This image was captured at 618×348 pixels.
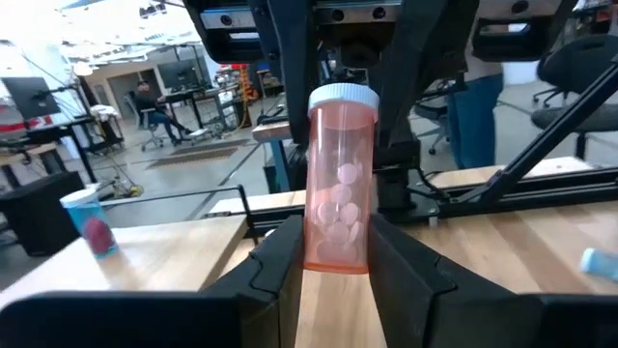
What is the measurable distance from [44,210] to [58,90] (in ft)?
5.771

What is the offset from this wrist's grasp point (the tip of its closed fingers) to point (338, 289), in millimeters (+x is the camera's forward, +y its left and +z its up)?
(291, -25, -126)

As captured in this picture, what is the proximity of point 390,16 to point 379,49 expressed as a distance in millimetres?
22

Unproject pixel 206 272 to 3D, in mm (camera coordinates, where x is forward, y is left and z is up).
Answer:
(237, 80, -73)

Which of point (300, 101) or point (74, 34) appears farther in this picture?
point (74, 34)

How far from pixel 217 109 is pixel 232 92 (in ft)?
1.247

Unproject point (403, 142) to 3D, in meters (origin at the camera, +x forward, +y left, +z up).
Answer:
(0.476, -0.140, 0.052)

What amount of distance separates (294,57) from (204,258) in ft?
0.635

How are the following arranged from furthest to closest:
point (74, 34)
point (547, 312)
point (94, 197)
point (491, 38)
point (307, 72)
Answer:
point (74, 34)
point (94, 197)
point (491, 38)
point (307, 72)
point (547, 312)

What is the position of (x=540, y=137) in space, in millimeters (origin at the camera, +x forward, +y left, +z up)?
(441, -326, 55)

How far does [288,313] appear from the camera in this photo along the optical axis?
6.5 centimetres

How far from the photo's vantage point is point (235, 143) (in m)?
4.735

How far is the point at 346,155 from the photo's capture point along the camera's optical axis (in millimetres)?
106

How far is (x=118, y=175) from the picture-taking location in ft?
13.164

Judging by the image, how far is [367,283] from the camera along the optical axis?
39.9cm

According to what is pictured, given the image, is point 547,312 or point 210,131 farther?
point 210,131

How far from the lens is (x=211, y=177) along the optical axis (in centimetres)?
356.3

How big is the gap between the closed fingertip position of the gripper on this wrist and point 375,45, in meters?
0.105

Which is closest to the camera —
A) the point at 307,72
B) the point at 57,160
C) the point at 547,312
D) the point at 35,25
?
the point at 547,312

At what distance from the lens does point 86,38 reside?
14.482 ft

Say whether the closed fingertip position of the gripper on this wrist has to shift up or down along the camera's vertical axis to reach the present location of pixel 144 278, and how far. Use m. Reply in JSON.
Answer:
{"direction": "down", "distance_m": 0.062}

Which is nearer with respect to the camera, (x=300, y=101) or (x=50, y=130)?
(x=300, y=101)

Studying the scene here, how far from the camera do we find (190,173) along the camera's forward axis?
150.59 inches

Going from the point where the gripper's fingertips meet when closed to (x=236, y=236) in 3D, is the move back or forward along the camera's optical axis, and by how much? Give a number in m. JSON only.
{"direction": "forward", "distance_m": 0.178}

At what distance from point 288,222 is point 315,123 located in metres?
0.039

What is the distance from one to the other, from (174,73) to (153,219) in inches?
114.08

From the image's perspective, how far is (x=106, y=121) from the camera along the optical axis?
4620 millimetres
